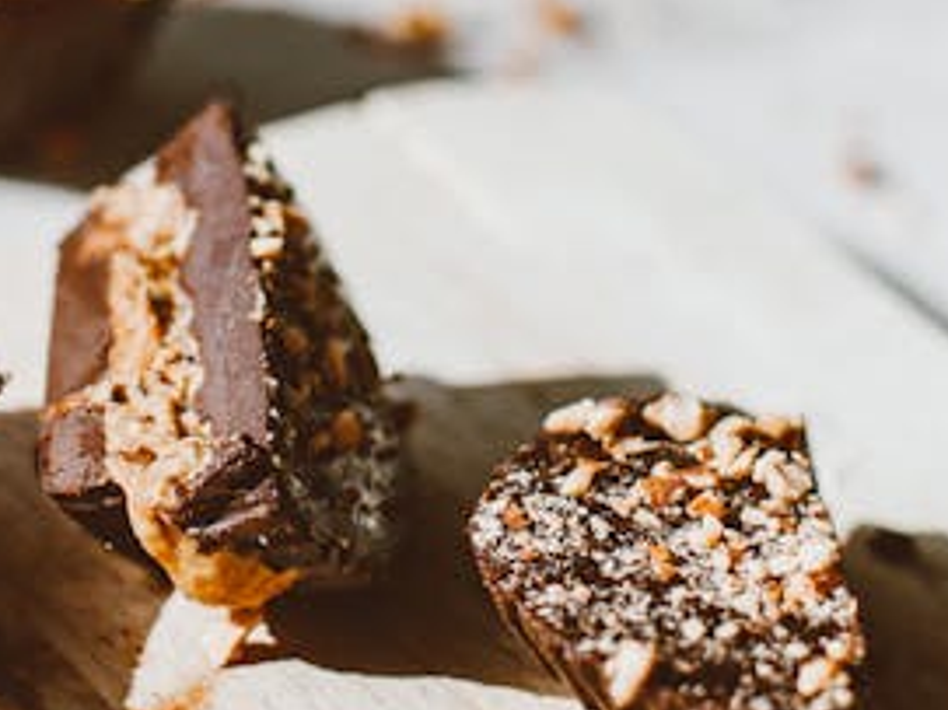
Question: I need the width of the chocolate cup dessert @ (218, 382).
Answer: Approx. 30 millimetres

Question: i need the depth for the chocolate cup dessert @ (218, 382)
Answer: Approx. 409 millimetres

